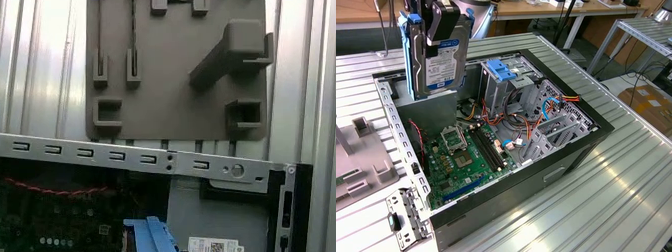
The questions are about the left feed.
<question>Depth to point 234,6, please.</question>
<answer>approx. 18.9 inches</answer>
<question>Estimate how far point 121,56 lies from point 32,117 in the physical scene.</question>
<answer>approx. 4.8 inches</answer>
<question>Where along the depth axis is point 292,15, counting from the camera?</question>
<answer>approx. 19.8 inches</answer>
<question>Is point 32,117 more distant from the camera than 7 inches? True or false?</question>
<answer>true</answer>
<question>Let me know the depth of point 286,147.</question>
<answer>approx. 18.8 inches</answer>
